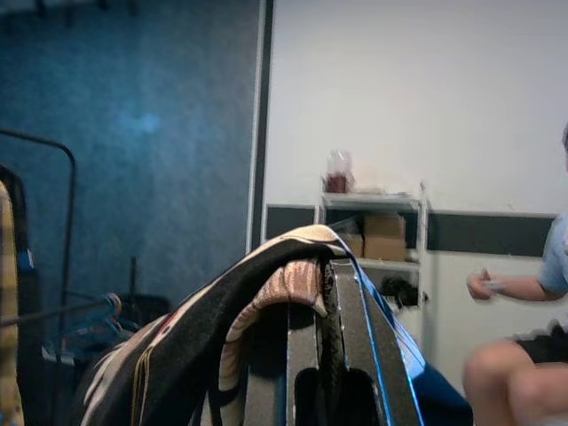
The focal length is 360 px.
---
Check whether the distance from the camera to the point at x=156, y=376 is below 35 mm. No.
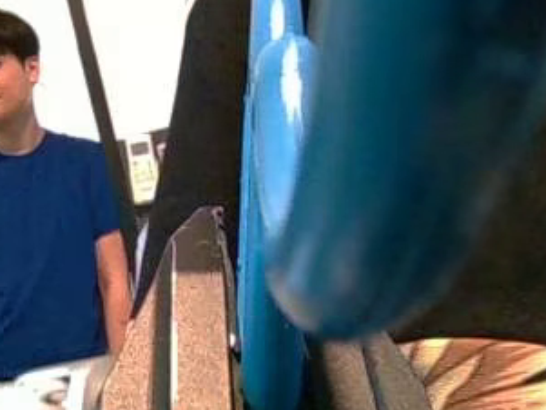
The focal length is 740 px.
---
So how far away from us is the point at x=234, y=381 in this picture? Around 73 mm.
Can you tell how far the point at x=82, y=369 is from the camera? Around 321 mm.
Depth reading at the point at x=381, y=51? Around 49 mm.
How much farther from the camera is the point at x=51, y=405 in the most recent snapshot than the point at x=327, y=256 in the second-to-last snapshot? 219 mm.
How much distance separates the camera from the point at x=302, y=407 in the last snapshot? Around 76 mm.
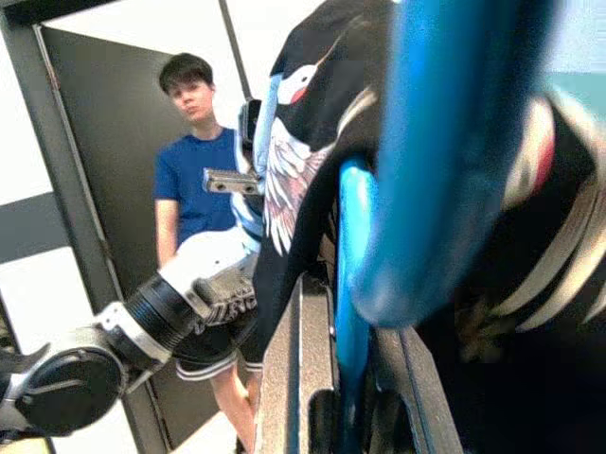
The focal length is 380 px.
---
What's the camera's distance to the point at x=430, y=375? Around 68 mm.
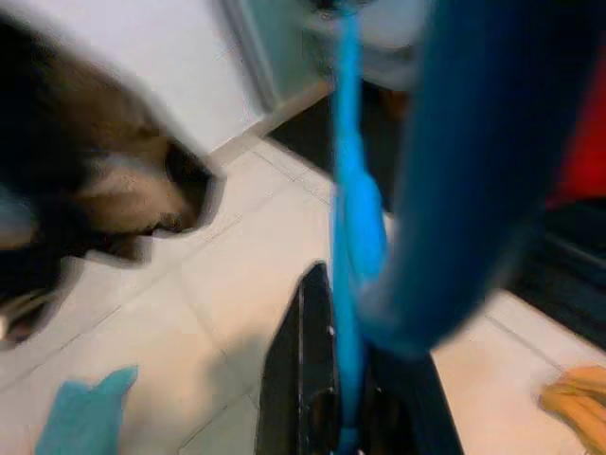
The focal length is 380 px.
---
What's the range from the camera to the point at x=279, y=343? Around 77 mm.
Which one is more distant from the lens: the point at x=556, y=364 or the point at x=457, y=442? The point at x=556, y=364.
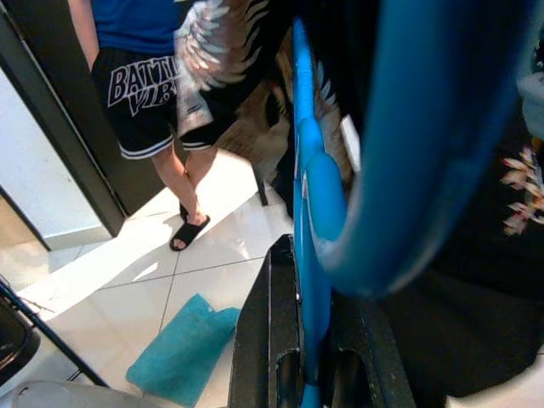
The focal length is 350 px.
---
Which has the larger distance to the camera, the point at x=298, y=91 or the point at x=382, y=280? The point at x=298, y=91.
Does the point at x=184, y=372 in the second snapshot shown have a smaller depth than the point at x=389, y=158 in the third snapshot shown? No.
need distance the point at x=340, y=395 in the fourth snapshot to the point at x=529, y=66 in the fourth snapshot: Around 58 mm.
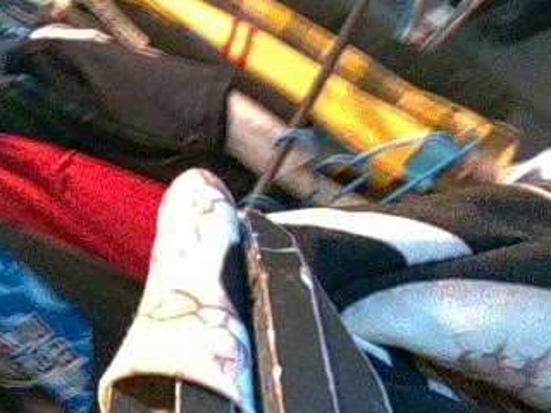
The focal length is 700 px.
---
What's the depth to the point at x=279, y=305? Around 83 mm.
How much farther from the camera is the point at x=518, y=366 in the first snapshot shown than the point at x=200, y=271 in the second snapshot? 792 mm.
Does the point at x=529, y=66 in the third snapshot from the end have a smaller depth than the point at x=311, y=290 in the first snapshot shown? Yes.
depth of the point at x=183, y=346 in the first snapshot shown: Around 77 mm.
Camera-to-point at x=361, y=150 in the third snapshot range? Around 89 mm.
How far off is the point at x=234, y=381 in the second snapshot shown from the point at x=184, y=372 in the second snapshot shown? Around 5 mm.
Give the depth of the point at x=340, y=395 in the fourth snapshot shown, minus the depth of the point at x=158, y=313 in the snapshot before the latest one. -1035 mm.
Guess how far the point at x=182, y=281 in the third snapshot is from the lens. Around 324 mm.
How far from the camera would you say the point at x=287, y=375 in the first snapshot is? Around 66 mm.
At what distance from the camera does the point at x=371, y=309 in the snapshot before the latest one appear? Around 71 mm.
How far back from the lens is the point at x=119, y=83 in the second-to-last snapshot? Around 1014 mm.
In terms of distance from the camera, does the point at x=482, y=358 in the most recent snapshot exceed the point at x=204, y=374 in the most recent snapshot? Yes.
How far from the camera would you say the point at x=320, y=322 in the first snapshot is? Around 74 mm.
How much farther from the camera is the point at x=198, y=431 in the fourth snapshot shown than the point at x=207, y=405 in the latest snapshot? 790 mm.
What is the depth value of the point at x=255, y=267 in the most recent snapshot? Around 92 mm.
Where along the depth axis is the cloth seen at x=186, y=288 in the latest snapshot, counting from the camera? Around 84 mm.
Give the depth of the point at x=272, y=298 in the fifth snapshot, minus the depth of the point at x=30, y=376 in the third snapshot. -209 mm.
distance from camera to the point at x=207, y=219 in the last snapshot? Around 101 mm.
